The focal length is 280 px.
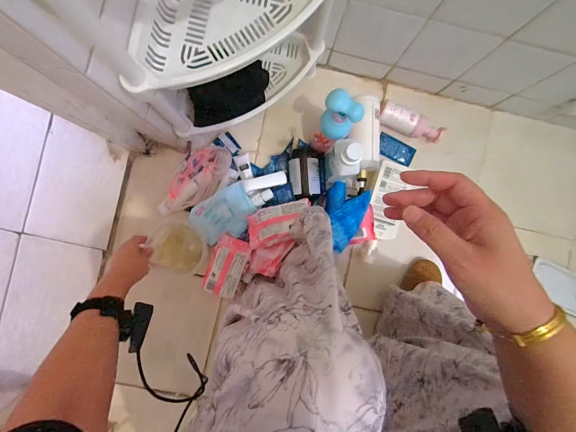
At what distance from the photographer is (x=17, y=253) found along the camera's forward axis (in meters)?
0.701

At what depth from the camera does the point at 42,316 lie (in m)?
0.703

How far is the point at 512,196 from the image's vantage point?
87.5 cm

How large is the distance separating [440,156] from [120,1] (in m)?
0.843

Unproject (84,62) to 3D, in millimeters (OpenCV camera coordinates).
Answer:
(-247, -187, 339)

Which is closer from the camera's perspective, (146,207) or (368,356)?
(368,356)

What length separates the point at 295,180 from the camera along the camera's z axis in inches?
26.73

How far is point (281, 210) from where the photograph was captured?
0.635 m

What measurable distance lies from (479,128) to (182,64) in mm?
803

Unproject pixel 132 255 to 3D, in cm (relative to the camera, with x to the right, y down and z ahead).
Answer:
(-27.4, 6.9, 49.0)

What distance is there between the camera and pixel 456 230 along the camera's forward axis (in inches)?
9.70

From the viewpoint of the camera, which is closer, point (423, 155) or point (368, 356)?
point (368, 356)

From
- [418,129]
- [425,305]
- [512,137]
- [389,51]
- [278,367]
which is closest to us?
[278,367]

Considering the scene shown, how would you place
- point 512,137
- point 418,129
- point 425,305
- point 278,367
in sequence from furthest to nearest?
1. point 512,137
2. point 418,129
3. point 425,305
4. point 278,367

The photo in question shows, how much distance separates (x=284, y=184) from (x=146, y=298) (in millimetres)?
455

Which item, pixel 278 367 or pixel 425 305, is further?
pixel 425 305

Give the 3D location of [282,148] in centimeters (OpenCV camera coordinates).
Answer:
(-1.4, -17.9, 73.8)

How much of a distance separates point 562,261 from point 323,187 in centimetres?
77.1

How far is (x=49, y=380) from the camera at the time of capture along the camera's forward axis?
0.995 ft

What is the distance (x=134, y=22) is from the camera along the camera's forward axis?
1.287 feet

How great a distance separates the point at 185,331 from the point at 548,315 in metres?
0.734

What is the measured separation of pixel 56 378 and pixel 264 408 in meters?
0.261

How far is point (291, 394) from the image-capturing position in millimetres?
205
